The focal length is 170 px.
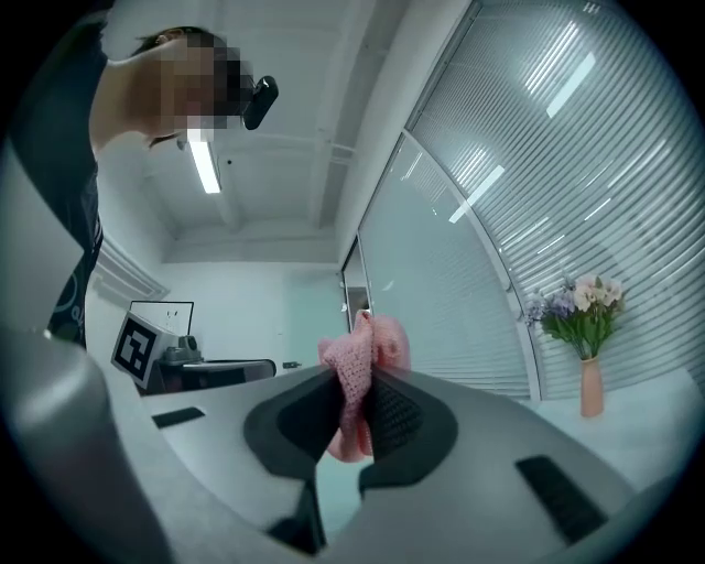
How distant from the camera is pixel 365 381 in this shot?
91mm

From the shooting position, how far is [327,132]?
64.73 inches

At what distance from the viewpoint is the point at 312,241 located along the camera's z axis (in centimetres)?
287.2

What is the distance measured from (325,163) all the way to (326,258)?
1474 millimetres

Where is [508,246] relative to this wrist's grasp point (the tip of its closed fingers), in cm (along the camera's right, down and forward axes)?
(49.9, -16.4, 31.3)

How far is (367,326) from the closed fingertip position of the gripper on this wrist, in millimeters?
27

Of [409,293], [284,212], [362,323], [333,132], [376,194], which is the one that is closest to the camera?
[362,323]

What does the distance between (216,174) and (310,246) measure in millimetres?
1762

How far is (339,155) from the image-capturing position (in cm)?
202.5

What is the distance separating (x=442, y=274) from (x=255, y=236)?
2937 millimetres

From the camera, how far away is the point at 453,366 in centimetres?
63.4

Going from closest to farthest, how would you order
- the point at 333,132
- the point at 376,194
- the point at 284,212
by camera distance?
the point at 376,194, the point at 333,132, the point at 284,212

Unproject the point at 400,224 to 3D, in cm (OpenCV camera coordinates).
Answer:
(29.7, -37.6, 105.8)

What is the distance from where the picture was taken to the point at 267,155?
1.812 m

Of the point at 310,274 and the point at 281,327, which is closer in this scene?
the point at 281,327

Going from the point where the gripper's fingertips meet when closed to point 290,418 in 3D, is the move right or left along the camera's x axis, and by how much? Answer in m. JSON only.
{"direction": "left", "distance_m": 0.021}

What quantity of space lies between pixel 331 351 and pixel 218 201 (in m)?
3.024

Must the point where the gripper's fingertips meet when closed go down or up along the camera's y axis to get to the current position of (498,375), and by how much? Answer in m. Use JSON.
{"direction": "down", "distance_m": 0.279}

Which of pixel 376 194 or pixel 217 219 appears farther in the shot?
pixel 217 219

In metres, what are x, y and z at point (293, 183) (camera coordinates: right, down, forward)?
(-0.976, -1.523, 2.303)

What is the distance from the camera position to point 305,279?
2.531 metres

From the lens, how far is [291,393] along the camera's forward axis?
63 mm

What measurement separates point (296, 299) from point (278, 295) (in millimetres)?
282

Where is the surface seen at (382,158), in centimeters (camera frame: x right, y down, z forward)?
(22.8, -104.1, 121.8)

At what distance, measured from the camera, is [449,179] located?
621mm

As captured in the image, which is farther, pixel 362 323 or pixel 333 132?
pixel 333 132

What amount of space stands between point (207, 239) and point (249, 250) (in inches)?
34.36
